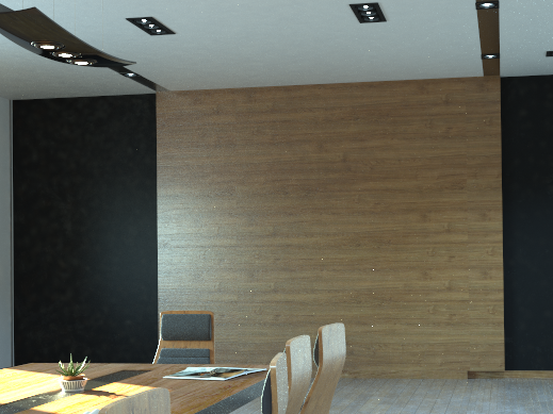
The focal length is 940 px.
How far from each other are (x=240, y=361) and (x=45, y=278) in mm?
2940

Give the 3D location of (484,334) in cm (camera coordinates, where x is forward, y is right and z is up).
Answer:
(1135, 254, -156)

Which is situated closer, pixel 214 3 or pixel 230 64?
pixel 214 3

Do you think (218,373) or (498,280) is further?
(498,280)

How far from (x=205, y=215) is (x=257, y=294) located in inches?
48.4

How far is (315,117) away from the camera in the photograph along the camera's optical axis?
472 inches

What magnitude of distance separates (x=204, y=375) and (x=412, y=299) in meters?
6.59

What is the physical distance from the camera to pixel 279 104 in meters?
12.1

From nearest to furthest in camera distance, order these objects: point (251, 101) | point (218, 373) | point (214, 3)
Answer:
point (218, 373) → point (214, 3) → point (251, 101)

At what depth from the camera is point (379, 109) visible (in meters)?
11.8

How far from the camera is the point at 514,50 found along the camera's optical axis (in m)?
10.1

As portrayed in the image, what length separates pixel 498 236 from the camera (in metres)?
11.4

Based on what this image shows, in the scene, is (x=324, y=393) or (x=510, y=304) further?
(x=510, y=304)

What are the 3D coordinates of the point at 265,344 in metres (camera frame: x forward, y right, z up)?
(11.99, -0.13, -1.75)

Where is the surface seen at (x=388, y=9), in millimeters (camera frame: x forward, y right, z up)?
(8501, 1006, 1774)

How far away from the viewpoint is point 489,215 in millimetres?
11417

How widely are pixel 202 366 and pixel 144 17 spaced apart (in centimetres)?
404

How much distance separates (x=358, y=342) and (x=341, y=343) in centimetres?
688

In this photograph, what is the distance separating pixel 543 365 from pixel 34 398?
8024 millimetres

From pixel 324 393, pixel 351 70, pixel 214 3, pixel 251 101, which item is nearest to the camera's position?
pixel 324 393

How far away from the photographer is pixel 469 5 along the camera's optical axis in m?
8.39

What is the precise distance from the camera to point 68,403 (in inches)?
174

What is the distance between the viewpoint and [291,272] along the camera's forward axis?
39.2ft
